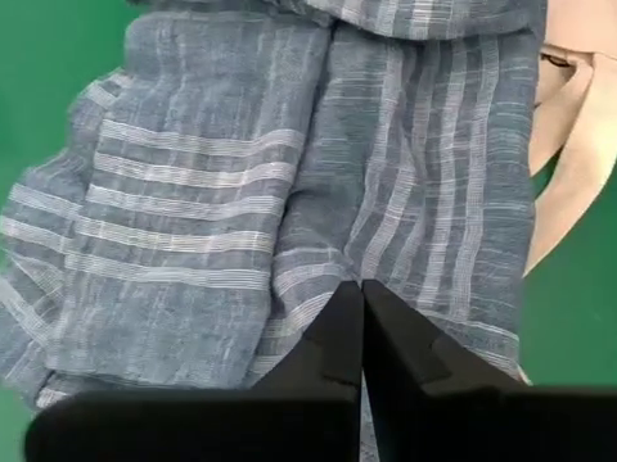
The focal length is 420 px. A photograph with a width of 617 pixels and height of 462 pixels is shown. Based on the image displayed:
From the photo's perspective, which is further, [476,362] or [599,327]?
[599,327]

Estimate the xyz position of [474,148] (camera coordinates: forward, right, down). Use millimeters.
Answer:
(189, 77, -38)

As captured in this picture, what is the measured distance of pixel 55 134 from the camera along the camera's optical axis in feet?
0.808

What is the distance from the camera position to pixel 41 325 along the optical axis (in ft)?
0.628

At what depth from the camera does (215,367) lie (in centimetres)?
16.9

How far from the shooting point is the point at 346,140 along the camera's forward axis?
18.7 cm

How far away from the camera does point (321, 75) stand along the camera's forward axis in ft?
0.630

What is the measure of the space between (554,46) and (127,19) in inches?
9.77

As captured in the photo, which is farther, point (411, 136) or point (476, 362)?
point (411, 136)

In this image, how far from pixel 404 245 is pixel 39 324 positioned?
169 mm

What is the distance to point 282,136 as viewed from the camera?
18.3 centimetres

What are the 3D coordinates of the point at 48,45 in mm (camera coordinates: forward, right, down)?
(256, -158, -113)

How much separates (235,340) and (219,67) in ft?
0.421

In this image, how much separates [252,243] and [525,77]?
5.70 inches

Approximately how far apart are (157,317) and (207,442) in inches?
6.04

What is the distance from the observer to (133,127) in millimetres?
197

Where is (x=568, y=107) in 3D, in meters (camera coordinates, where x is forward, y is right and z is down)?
(0.214, 0.138, -0.066)

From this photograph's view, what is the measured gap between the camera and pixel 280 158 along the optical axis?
0.180 meters

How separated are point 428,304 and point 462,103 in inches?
3.85

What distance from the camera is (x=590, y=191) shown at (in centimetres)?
20.1
